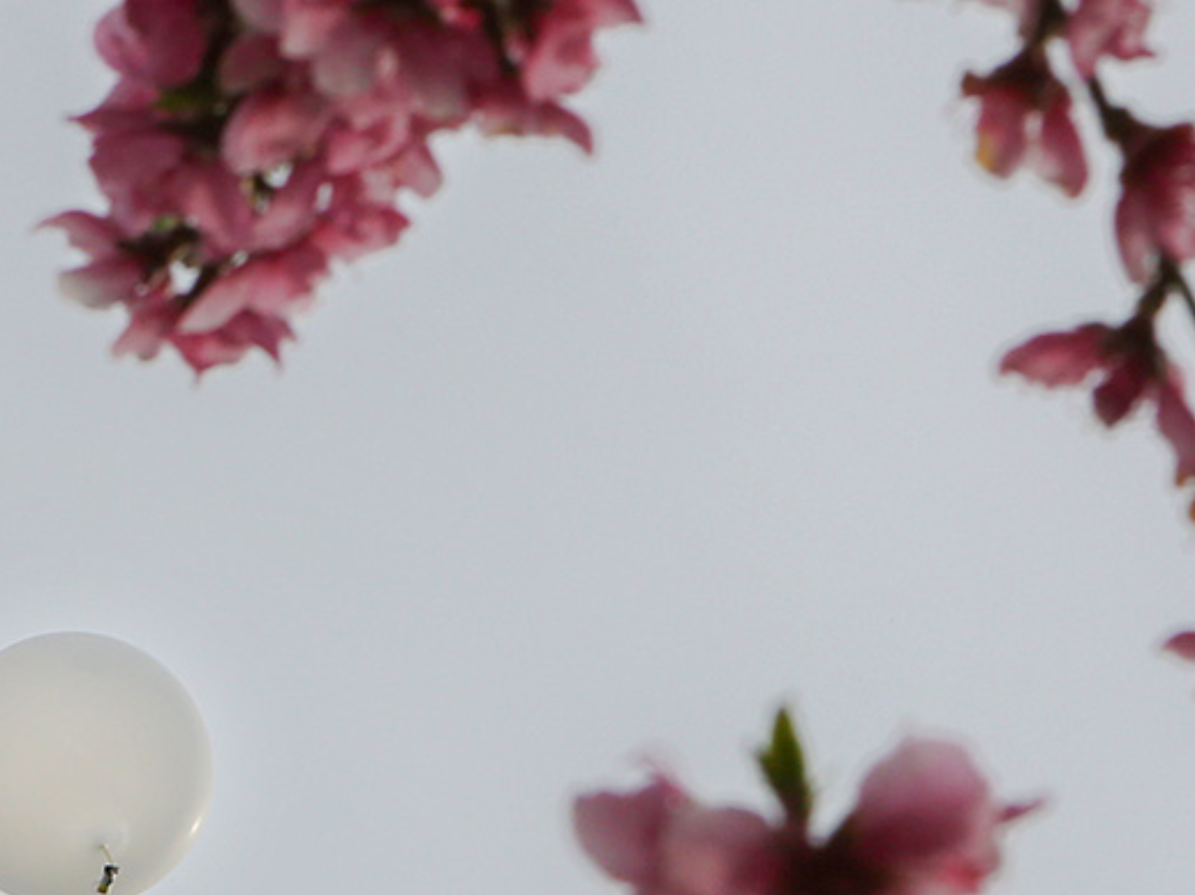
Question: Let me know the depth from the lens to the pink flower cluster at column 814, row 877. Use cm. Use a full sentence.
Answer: Relative to the camera, the pink flower cluster at column 814, row 877 sits at a depth of 27.0 centimeters.

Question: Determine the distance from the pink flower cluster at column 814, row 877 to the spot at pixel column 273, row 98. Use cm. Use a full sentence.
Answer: distance from the pink flower cluster at column 814, row 877 to the spot at pixel column 273, row 98 is roughly 12.4 centimeters

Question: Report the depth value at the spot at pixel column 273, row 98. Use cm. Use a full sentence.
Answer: The estimated depth of the spot at pixel column 273, row 98 from the camera is 31.7 centimeters.

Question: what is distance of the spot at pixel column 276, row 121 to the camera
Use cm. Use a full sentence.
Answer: The z-distance from the camera to the spot at pixel column 276, row 121 is 31.6 centimeters.

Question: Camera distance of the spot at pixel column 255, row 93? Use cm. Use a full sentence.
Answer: By my estimate, the spot at pixel column 255, row 93 is 31.7 centimeters from the camera.

